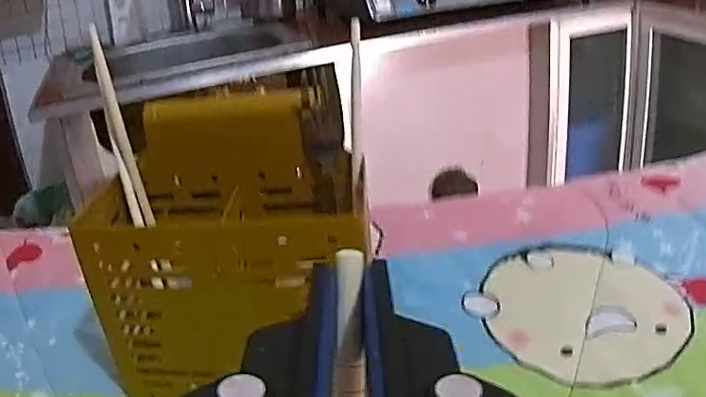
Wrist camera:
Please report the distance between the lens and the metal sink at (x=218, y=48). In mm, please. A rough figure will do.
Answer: 1293
